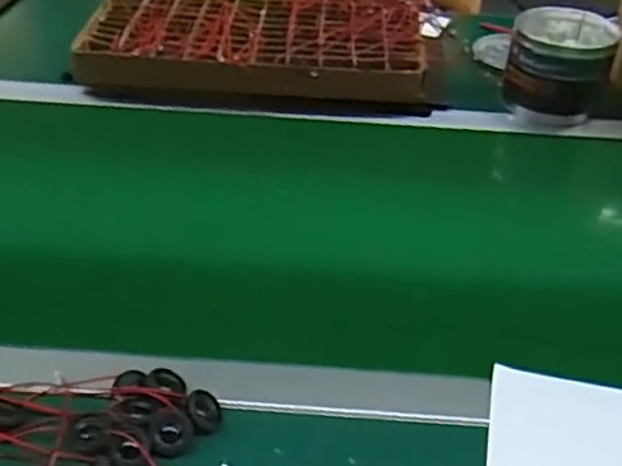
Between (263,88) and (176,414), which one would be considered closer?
(176,414)

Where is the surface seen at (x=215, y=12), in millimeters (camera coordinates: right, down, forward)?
(-136, -312, 1025)

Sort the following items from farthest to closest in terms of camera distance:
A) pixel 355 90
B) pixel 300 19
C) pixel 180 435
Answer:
pixel 300 19
pixel 355 90
pixel 180 435

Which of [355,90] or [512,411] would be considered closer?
[512,411]

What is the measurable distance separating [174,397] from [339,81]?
1.608 ft

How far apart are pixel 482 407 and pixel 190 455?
23.0cm

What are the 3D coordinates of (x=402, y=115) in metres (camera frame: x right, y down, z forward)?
(0.121, -0.154, 0.941)

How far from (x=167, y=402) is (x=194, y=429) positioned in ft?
0.096

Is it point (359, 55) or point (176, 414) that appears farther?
point (359, 55)

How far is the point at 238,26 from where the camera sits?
3.225ft

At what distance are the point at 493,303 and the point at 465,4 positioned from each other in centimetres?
60.5

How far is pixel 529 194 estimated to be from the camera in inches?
52.02

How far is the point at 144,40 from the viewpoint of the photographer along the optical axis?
0.938 metres

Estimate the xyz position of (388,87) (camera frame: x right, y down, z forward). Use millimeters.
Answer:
(97, -181, 897)

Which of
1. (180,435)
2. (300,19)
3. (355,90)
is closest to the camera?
(180,435)

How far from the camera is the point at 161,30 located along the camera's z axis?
965mm

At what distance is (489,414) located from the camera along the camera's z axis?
0.548 metres

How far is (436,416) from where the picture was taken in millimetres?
549

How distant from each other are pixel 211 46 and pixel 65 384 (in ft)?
1.710

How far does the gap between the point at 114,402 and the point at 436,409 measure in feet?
0.828

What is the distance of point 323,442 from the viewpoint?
52.8 centimetres

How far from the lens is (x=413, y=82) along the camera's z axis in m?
0.900

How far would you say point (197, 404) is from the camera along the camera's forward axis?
0.528 metres
